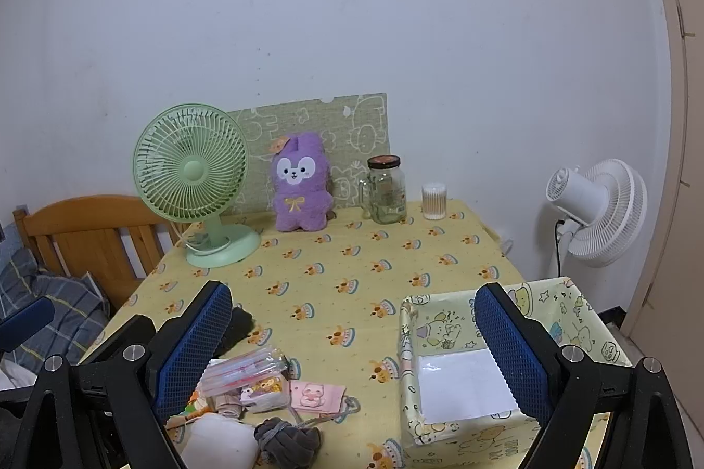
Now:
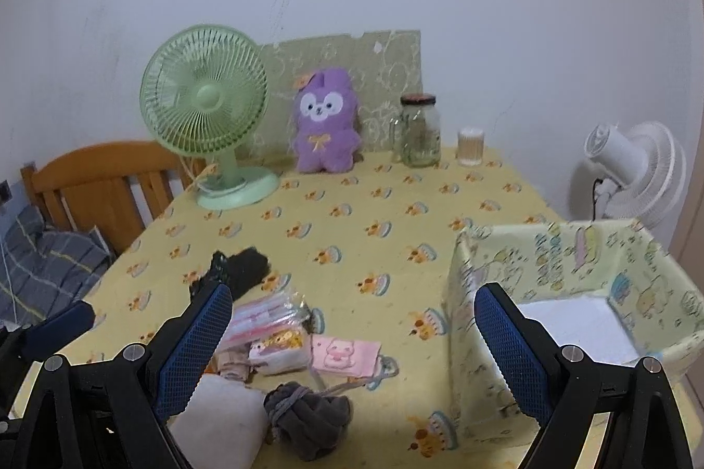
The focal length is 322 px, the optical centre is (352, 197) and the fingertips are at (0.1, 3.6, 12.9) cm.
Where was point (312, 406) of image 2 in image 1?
[291, 435]
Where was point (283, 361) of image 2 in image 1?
[268, 402]
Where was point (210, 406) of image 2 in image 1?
[212, 437]
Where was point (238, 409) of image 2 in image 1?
[234, 439]
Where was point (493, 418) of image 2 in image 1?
[416, 444]
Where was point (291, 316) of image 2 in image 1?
[272, 367]
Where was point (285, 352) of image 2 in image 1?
[269, 395]
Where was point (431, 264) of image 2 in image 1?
[390, 318]
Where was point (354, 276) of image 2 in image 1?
[325, 330]
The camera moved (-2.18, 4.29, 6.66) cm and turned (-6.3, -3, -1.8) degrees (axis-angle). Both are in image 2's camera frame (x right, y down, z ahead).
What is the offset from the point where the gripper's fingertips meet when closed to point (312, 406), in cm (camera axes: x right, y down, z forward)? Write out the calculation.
In image 1: (291, 435)
Lens distortion: too large to triangulate
Estimated depth ≈ 18.5 cm
Right of the camera ≈ -2.7 cm
Down from the camera ≈ 14.3 cm
Offset = (right, down, depth) - fingertips = (-2.7, 14.3, 18.5) - (0.1, 3.6, 12.9) = (-2.8, 10.7, 5.6) cm
Between the fingers? no
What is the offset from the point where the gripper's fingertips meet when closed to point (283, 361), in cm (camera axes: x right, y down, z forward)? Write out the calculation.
In image 1: (268, 402)
Lens distortion: too large to triangulate
Estimated depth ≈ 23.4 cm
Right of the camera ≈ -5.6 cm
Down from the camera ≈ 13.4 cm
Offset = (right, down, depth) - fingertips = (-5.6, 13.4, 23.4) - (0.1, 3.6, 12.9) = (-5.7, 9.8, 10.5) cm
Between the fingers? no
